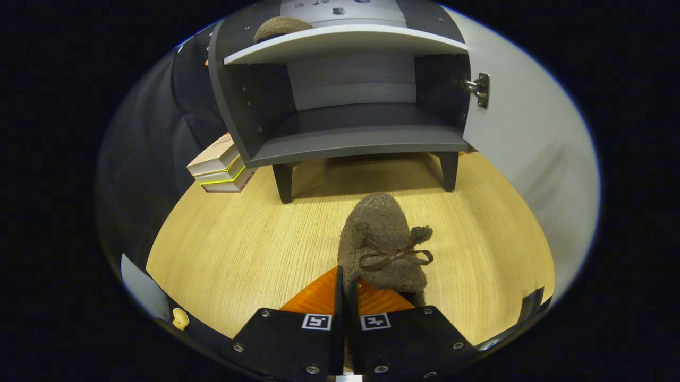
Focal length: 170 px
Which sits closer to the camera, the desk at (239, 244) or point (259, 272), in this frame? point (259, 272)
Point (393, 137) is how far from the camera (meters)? 0.209 m
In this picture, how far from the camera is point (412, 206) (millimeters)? 269 mm
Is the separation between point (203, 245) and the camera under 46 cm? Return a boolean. true
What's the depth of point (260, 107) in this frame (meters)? 0.223 m
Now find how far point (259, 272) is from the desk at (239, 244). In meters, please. 0.077 m
